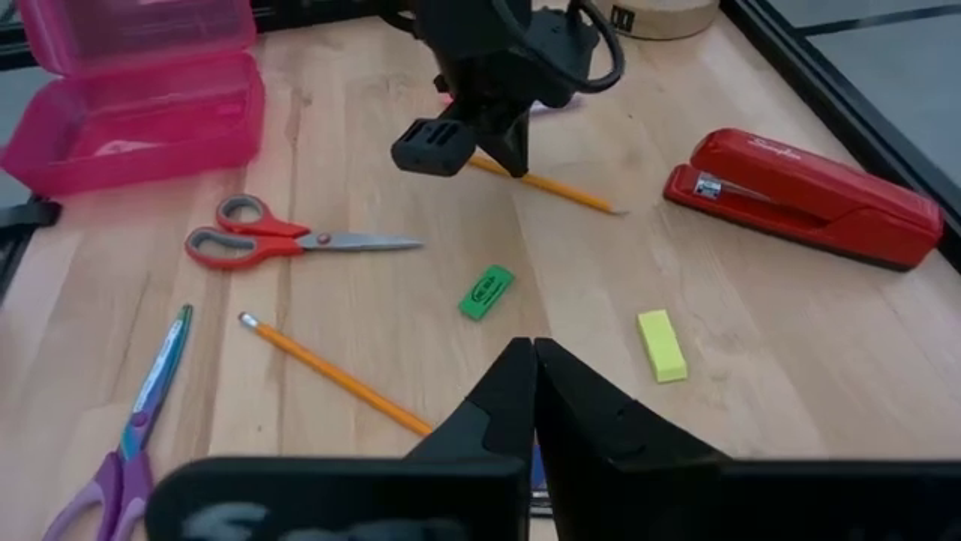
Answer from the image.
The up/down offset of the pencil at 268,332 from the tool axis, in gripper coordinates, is 0.107 m down.
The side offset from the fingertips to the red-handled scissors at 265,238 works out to 0.187 m to the left.
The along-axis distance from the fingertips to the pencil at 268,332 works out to 0.214 m.
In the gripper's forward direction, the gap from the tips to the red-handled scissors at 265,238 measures 0.281 m.
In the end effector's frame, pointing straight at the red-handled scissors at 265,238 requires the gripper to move down.
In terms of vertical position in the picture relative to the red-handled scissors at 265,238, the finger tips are further down.
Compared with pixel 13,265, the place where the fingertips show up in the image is lower.
